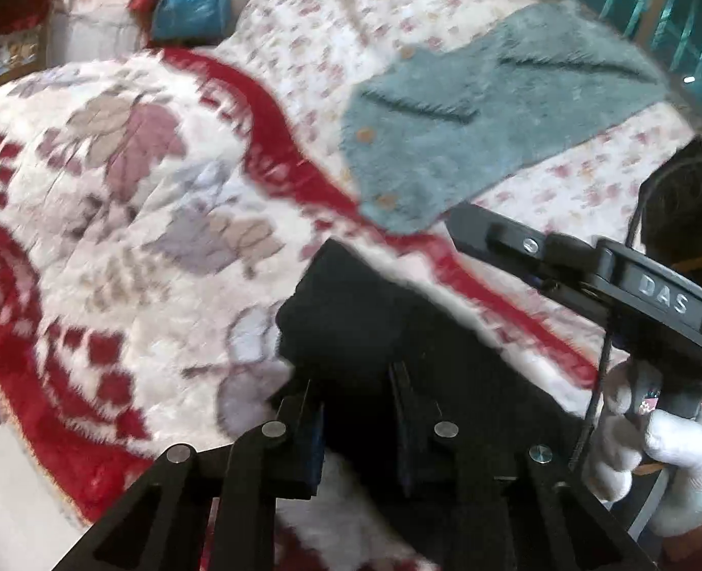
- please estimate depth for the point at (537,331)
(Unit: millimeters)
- 398 mm
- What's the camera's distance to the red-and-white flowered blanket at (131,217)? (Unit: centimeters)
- 25.9 cm
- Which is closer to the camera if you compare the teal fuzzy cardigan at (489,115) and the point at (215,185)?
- The point at (215,185)
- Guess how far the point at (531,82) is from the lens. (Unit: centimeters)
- 38.2 cm
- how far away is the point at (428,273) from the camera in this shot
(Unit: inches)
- 13.5 in
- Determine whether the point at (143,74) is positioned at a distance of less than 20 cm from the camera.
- No
